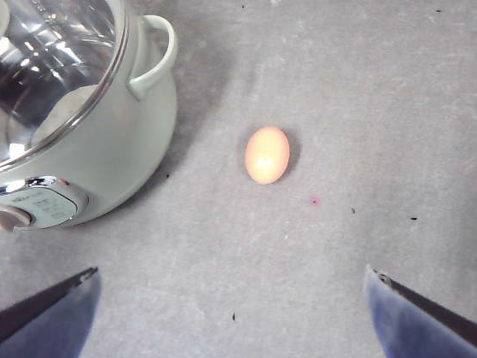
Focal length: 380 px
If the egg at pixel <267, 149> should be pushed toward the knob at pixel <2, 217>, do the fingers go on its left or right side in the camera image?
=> right
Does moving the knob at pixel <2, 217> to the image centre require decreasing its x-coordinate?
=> no
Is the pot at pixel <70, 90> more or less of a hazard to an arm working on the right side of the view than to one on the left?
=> less
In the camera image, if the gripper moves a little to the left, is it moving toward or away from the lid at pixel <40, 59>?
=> toward
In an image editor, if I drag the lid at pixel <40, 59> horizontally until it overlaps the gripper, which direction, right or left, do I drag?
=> right
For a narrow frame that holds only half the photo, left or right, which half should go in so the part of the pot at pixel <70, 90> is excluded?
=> right
